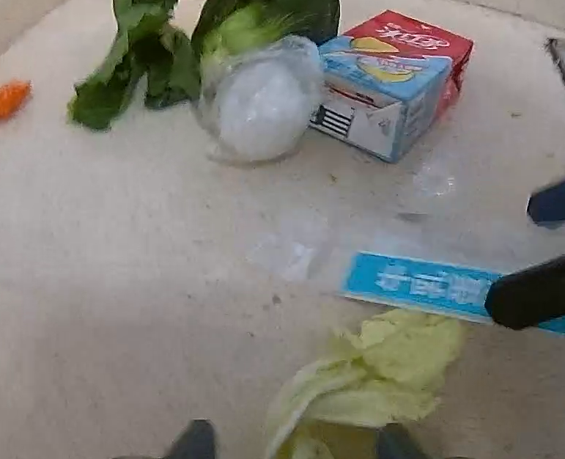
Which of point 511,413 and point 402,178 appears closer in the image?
point 511,413

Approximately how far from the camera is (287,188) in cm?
26.3

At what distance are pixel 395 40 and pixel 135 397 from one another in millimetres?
240

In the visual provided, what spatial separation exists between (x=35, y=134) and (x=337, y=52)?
0.569ft

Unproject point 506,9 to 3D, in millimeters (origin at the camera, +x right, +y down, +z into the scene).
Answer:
(210, -217, 463)

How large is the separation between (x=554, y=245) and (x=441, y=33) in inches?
6.02

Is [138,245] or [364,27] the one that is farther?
[364,27]

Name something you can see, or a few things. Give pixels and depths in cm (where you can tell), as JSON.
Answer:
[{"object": "pale cabbage leaf", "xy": [352, 386], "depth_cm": 15.8}, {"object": "wrapper", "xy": [425, 283]}]

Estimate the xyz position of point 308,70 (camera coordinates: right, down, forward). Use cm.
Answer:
(1.2, -7.8, 26.0)

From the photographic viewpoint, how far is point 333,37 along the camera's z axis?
29.7cm

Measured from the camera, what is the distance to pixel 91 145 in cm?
28.1

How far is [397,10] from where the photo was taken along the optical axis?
17.23 inches

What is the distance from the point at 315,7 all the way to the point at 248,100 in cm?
6.9

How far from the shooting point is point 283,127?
25.5 centimetres

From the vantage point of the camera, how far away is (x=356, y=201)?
260 mm

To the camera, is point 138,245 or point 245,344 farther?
point 138,245

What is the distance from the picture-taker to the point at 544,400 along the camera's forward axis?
18.7cm

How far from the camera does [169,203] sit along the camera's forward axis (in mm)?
251
